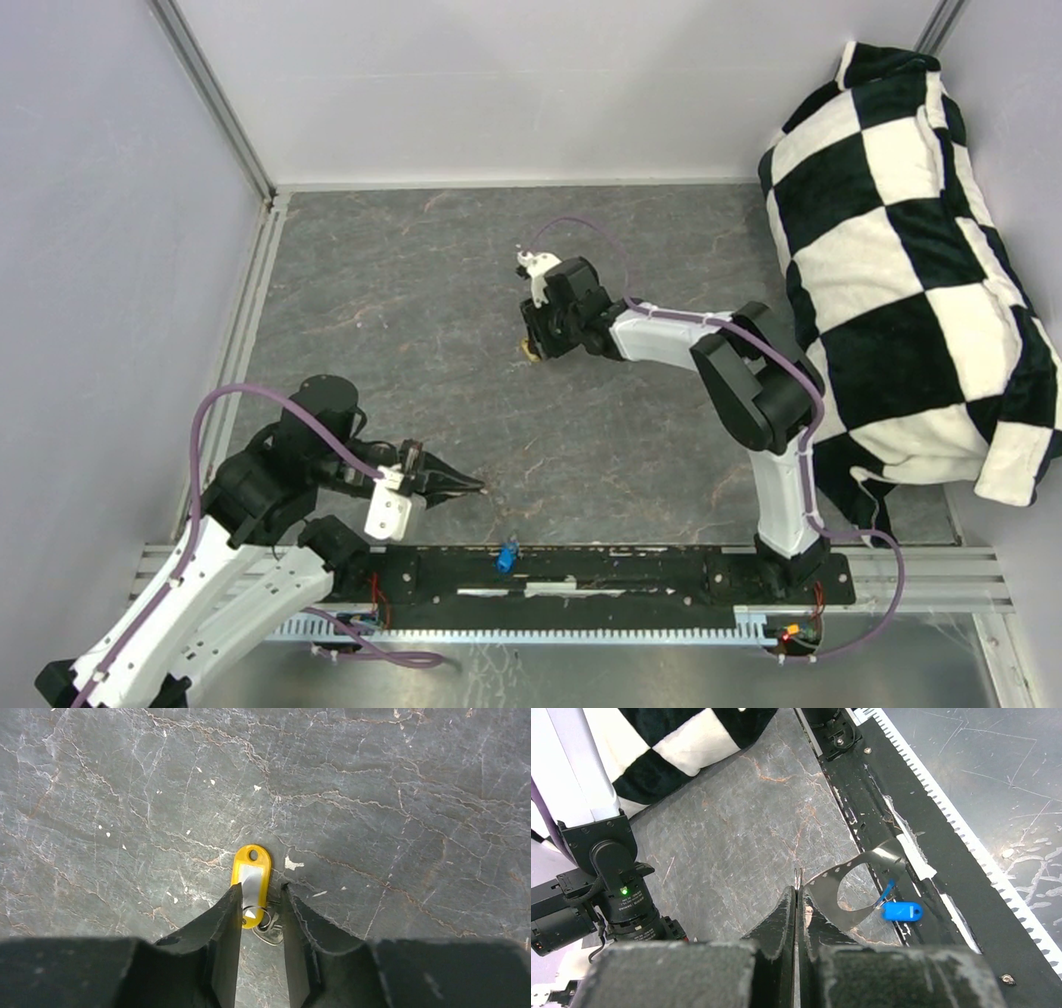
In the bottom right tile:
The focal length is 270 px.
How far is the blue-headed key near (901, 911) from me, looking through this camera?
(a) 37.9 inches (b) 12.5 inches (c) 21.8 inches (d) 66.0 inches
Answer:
(b) 12.5 inches
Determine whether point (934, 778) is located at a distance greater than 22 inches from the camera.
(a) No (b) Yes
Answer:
(a) No
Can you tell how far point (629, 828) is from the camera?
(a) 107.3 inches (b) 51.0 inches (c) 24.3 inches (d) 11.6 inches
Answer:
(d) 11.6 inches
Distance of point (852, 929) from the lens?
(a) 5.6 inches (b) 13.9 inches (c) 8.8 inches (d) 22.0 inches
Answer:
(b) 13.9 inches
